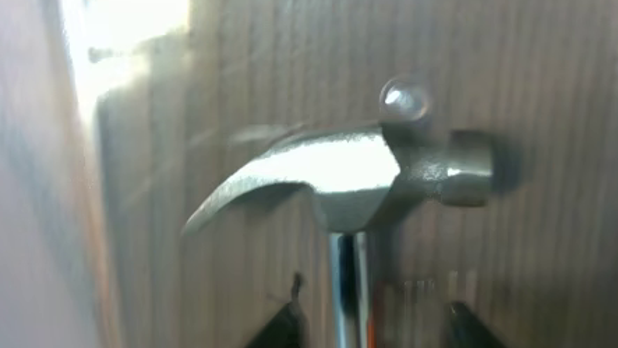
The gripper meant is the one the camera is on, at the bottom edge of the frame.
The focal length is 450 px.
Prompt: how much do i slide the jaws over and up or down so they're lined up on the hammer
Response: It needs 0.0 cm to the right and 3.1 cm up.

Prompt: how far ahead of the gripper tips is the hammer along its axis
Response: Estimated 1.9 cm.

